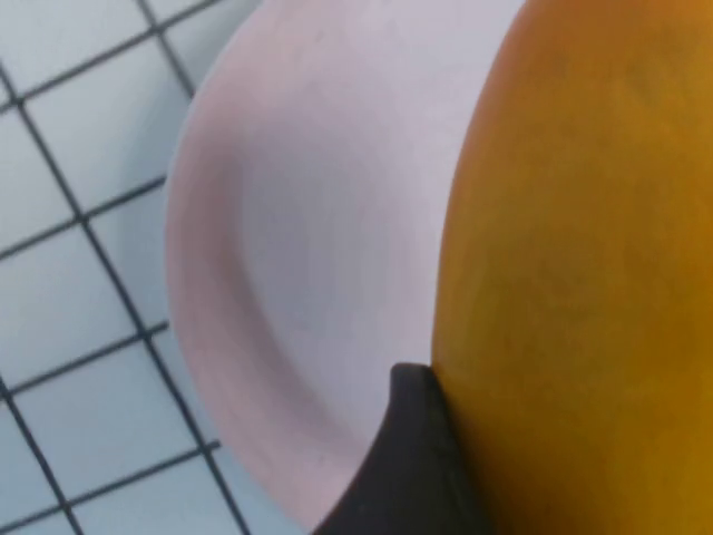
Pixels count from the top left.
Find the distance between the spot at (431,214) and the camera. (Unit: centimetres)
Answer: 19.0
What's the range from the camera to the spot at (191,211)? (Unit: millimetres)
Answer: 188
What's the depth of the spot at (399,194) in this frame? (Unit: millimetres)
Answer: 190
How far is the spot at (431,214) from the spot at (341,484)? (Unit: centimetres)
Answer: 8.3
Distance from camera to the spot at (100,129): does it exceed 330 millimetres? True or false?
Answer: False.
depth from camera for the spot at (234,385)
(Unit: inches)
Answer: 7.8
